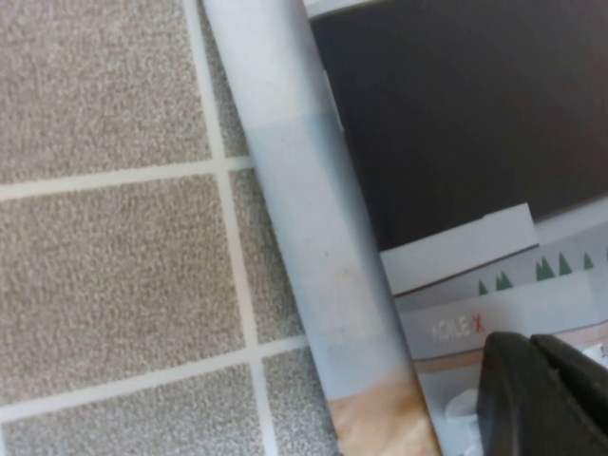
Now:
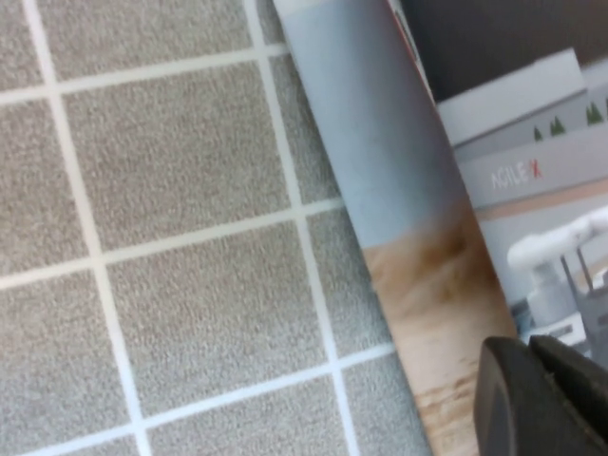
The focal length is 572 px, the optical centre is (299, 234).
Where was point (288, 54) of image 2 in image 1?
[251, 168]
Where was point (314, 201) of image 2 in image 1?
[273, 340]
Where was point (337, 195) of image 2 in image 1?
[301, 332]
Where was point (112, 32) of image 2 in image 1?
[38, 133]
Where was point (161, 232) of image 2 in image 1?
[77, 380]
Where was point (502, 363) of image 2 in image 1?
on the gripper
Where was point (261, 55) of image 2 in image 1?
[220, 168]
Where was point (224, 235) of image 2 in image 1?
[160, 383]
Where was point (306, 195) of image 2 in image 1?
[264, 332]
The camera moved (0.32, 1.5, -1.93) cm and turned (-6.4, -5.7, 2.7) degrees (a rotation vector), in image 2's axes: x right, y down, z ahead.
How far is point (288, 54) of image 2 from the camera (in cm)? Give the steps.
In image 1: (251, 168)
Lens distortion: small
With the camera's turn undone = (251, 168) rotated by (6.4, 5.7, -2.7) degrees = (303, 104)
Parallax in y = 104 - 54 = 50 px
Pixels from centre = 104 - 234 = -130 px
Depth = (focal length · move down - pixels from centre · move ahead) / parallax = (572 · 1.5 - (-130) · (-1.93)) / 50 = (858 - 250.9) / 50 = 607.1 / 50 = 12.1 cm
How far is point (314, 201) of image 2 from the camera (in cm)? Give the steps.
In image 1: (273, 340)
Lens distortion: small
With the camera's turn undone = (273, 340) rotated by (6.4, 5.7, -2.7) degrees = (333, 275)
Parallax in y = 275 - 201 = 74 px
Pixels from centre = 275 - 234 = 41 px
Depth = (focal length · move down - pixels from centre · move ahead) / parallax = (572 · 1.5 - 41 · (-1.93)) / 74 = (858 - (-79.13)) / 74 = 937.13 / 74 = 12.7 cm
